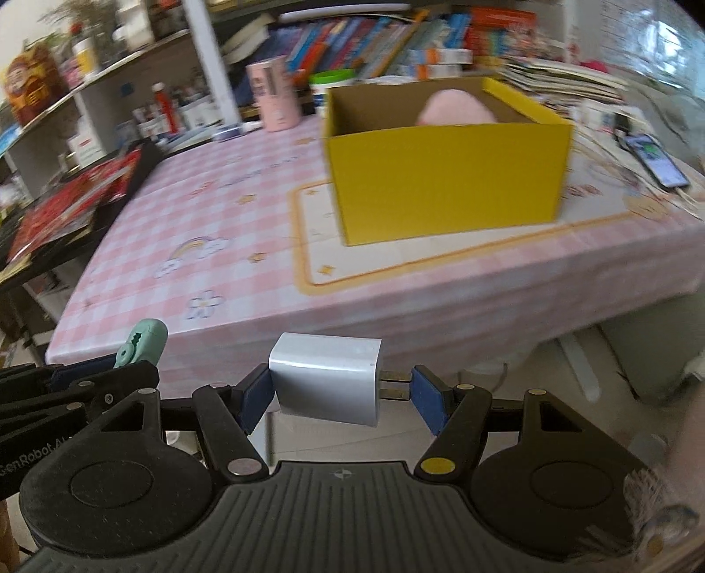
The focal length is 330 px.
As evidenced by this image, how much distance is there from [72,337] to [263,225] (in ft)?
0.99

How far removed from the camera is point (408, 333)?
1.077 ft

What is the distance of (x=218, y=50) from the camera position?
1.839 ft

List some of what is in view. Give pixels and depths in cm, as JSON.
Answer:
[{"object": "yellow cardboard box", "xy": [445, 176], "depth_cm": 27.8}, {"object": "white phone charger plug", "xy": [326, 383], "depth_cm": 12.8}]

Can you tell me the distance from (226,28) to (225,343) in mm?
788

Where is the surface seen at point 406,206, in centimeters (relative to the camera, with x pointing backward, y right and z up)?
(-30.4, 6.3, 8.3)

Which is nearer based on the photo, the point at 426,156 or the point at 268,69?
the point at 426,156

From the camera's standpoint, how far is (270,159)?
1.781 feet

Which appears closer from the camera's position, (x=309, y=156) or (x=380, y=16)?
(x=309, y=156)

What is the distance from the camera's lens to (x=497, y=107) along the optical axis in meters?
0.37

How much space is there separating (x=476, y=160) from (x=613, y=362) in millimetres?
1129

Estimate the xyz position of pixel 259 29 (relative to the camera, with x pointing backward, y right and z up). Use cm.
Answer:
(-57.7, -19.2, 62.3)

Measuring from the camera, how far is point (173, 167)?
0.65 meters

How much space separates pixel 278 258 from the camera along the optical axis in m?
0.35

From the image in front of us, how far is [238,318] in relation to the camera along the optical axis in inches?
11.76

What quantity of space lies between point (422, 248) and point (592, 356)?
1.06 meters

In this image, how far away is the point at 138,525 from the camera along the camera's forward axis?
0.04 m

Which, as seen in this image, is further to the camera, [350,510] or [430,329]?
[430,329]
